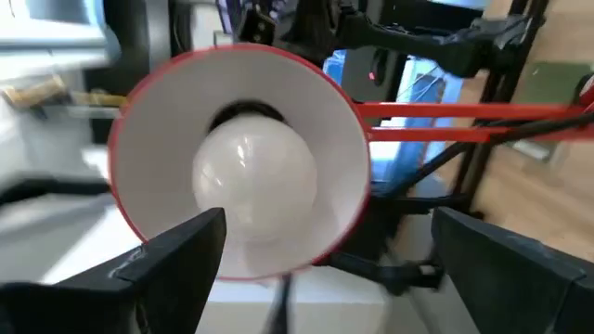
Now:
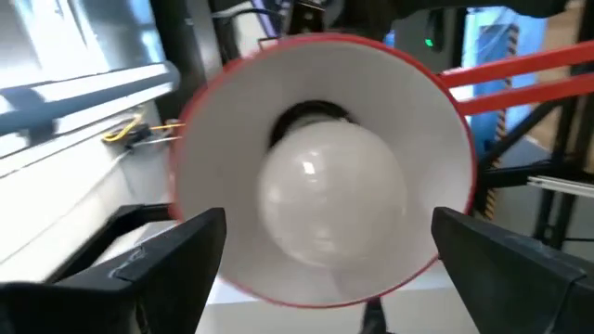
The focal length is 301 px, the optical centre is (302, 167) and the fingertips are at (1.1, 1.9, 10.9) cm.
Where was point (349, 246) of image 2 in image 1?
[265, 224]
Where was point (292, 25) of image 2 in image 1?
[245, 31]
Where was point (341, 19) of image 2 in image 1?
[289, 36]
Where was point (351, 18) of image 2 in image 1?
[299, 37]
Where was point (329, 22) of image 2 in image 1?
[279, 36]
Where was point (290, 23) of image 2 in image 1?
[243, 29]
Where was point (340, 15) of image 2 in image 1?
[289, 32]
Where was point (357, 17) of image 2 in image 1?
[304, 37]
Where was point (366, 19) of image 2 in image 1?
[312, 41]
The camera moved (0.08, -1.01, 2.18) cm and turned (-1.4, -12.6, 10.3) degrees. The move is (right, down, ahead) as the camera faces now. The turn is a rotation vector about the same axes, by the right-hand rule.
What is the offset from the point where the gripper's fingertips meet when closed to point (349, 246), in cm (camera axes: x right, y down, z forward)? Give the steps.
Match in image 1: (265, 224)
Lens distortion: small
With the camera's turn undone = (265, 224) rotated by (1.4, 12.6, -10.3) degrees = (341, 216)
Shift in y = 216 − 246 = -30 px
Pixels from centre = 216 − 167 = 49 px
Depth = (focal length × move down − pixels from centre × move ahead) ÷ shift = (301 × (-1.01) − 49 × 2.18) ÷ (-30) = (-304.01 − 106.82) ÷ (-30) = -410.83 ÷ (-30) = 13.7 cm
Right of the camera = (x − centre x) × depth ÷ focal length = (349 − 302) × 13.7 ÷ 301 = 2.1 cm
Down from the camera = (y − centre y) × depth ÷ focal length = (246 − 167) × 13.7 ÷ 301 = 3.6 cm
From the fingertips = (right, down, depth) − fingertips = (2.1, 3.6, 13.7) − (1.1, 1.9, 10.9) = (1.0, 1.7, 2.8) cm
Between the fingers? no
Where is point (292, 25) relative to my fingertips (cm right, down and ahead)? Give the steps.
Match in image 1: (245, 31)
Lens distortion: small
With the camera's turn undone = (245, 31) rotated by (1.4, 12.6, -10.3) degrees = (288, 32)
Shift in y = 32 − 25 = 7 px, too small to triangulate
Estimated depth ≈ 30.4 cm
Right of the camera = (x − centre x) × depth ÷ focal length = (292 − 302) × 30.4 ÷ 301 = -1.0 cm
Down from the camera = (y − centre y) × depth ÷ focal length = (25 − 167) × 30.4 ÷ 301 = -14.3 cm
From the fingertips = (right, down, depth) − fingertips = (-1.0, -14.3, 30.4) − (1.1, 1.9, 10.9) = (-2.1, -16.2, 19.5) cm
Between the fingers? no
